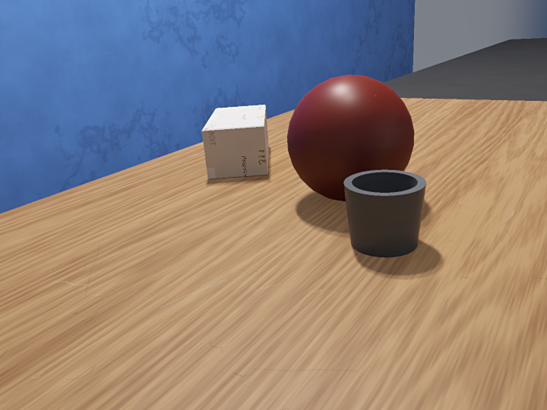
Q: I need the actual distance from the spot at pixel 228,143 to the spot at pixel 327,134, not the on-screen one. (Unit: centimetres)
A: 11.1
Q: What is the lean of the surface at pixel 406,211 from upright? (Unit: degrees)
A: 5
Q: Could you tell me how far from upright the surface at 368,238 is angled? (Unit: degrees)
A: 5
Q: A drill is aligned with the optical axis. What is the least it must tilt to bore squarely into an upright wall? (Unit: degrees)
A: 21
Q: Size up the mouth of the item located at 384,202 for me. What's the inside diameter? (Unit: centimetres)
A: 3.0
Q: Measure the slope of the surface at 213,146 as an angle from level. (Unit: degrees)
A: 90
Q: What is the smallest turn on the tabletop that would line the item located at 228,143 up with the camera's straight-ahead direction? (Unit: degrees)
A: 2
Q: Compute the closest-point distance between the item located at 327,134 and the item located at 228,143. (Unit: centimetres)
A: 4.1
